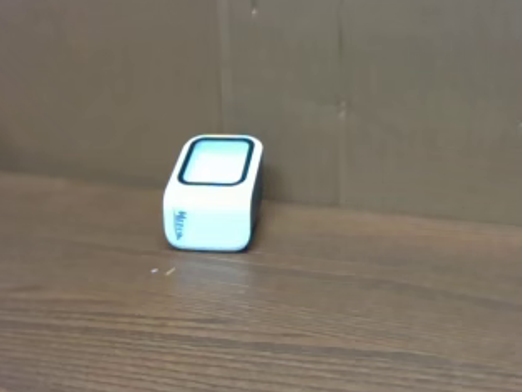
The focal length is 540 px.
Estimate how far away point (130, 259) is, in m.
0.543
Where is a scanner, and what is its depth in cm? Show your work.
Location: (214, 192)
Edges: (164, 190), (259, 195)
Apparent size = sqrt((259 - 164)**2 + (195 - 190)**2) = 95 px
Actual size ~ 9.5 cm
Distance = focal length * actual size / apparent size = 540 * 9.5 / 95 = 54.0 cm
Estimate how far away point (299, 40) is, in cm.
59.2
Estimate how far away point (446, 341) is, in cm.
41.7
